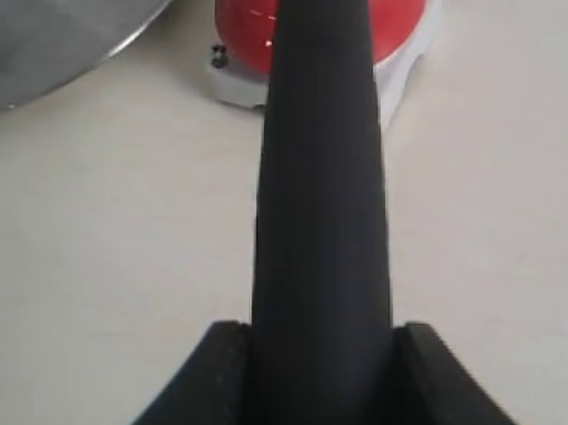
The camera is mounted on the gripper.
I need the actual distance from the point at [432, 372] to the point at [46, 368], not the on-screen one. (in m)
Roughly 0.253m.

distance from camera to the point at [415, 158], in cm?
32.5cm from the camera.

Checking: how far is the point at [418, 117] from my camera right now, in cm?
Roughly 33.5cm.

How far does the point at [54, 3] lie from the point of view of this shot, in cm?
Roughly 41.8cm.

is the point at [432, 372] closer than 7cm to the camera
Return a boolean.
false

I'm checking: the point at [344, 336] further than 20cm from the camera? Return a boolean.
false

